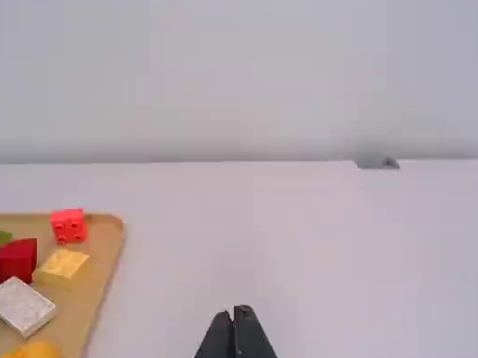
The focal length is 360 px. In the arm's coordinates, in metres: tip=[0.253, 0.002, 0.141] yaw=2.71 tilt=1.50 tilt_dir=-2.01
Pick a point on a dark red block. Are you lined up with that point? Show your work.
Dark red block: at (17, 259)
Going straight down, the gripper lands: below the image
Error right in the image ≈ -0.198 m
Error up in the image ≈ 0.191 m
Image right, in the arm's axes = (cos(yaw), sin(yaw)) = (cos(2.71), sin(2.71)) = (-0.908, 0.418)
Image up, in the arm's axes = (-sin(yaw), cos(yaw)) = (-0.418, -0.908)
Move = error right · image right + error up · image up = -0.198 · (-0.908, 0.418) + 0.191 · (-0.418, -0.908) = (0.100, -0.256) m
Goal = tip + move = (0.253, 0.002) + (0.100, -0.256) = (0.353, -0.254) m
Distance to move = √(0.100² + (-0.256)²) = 0.275 m
Lined up (within 0.02 m)? 0.275 ≥ 0.02, so no
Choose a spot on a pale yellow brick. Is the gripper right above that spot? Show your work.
Pale yellow brick: at (63, 266)
Going straight down, the gripper lands: below the image
Error right in the image ≈ -0.161 m
Error up in the image ≈ 0.196 m
Image right, in the arm's axes = (cos(yaw), sin(yaw)) = (cos(2.71), sin(2.71)) = (-0.908, 0.418)
Image up, in the arm's axes = (-sin(yaw), cos(yaw)) = (-0.418, -0.908)
Move = error right · image right + error up · image up = -0.161 · (-0.908, 0.418) + 0.196 · (-0.418, -0.908) = (0.064, -0.245) m
Goal = tip + move = (0.253, 0.002) + (0.064, -0.245) = (0.317, -0.243) m
Distance to move = √(0.064² + (-0.245)²) = 0.253 m
Lined up (within 0.02 m)? 0.253 ≥ 0.02, so no
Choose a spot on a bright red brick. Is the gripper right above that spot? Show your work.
Bright red brick: at (68, 225)
Going straight down, the gripper lands: below the image
Error right in the image ≈ -0.177 m
Error up in the image ≈ 0.254 m
Image right, in the arm's axes = (cos(yaw), sin(yaw)) = (cos(2.71), sin(2.71)) = (-0.908, 0.418)
Image up, in the arm's axes = (-sin(yaw), cos(yaw)) = (-0.418, -0.908)
Move = error right · image right + error up · image up = -0.177 · (-0.908, 0.418) + 0.254 · (-0.418, -0.908) = (0.055, -0.305) m
Goal = tip + move = (0.253, 0.002) + (0.055, -0.305) = (0.308, -0.303) m
Distance to move = √(0.055² + (-0.305)²) = 0.310 m
Lined up (within 0.02 m)? 0.310 ≥ 0.02, so no
